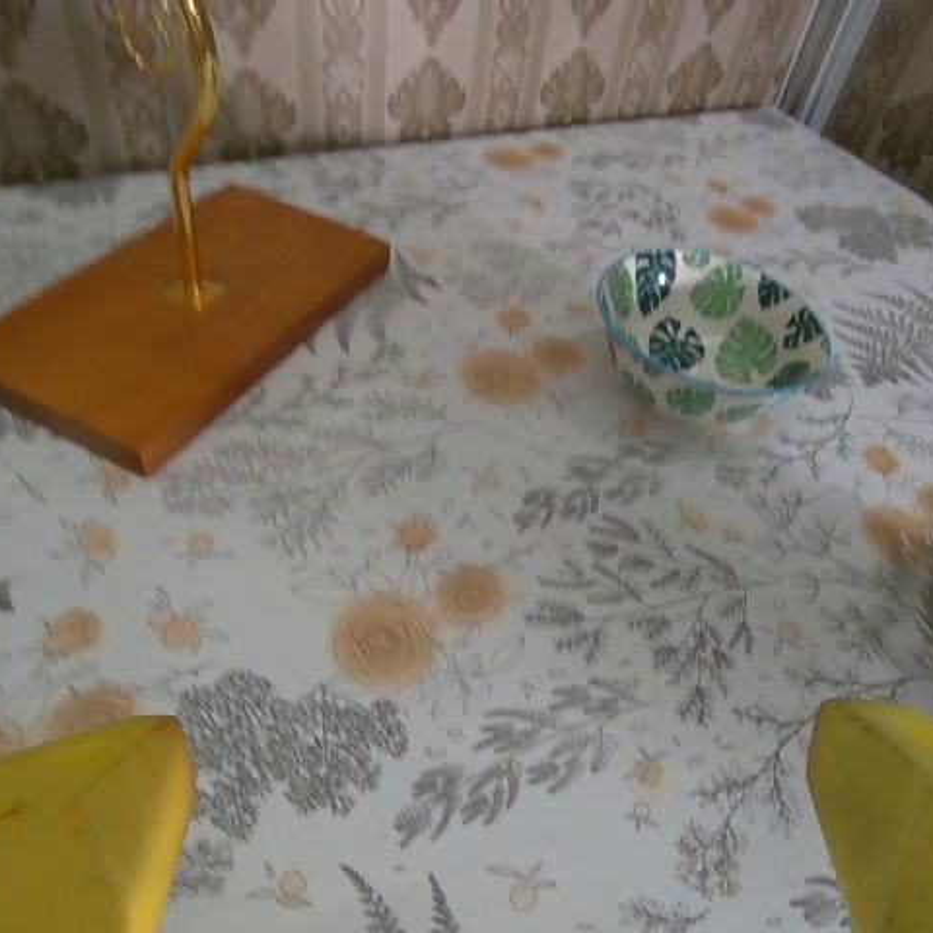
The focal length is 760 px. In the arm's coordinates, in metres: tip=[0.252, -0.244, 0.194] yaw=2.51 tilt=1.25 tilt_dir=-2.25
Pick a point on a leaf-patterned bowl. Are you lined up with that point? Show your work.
Leaf-patterned bowl: at (714, 341)
Going straight down, the gripper lands: below the image
Gap right in the image ≈ 0.152 m
Gap up in the image ≈ 0.323 m
Image right, in the arm's axes = (cos(yaw), sin(yaw)) = (cos(2.51), sin(2.51)) = (-0.807, 0.590)
Image up, in the arm's axes = (-sin(yaw), cos(yaw)) = (-0.590, -0.807)
Move = gap right × image right + gap up × image up = 0.152 × (-0.807, 0.590) + 0.323 × (-0.590, -0.807) = (-0.313, -0.171) m
New position = tip + move = (0.252, -0.244) + (-0.313, -0.171) = (-0.061, -0.415) m
Length of the move = √((-0.313)² + (-0.171)²) = 0.357 m
Lined up (within 0.02 m)? 0.357 ≥ 0.02, so no
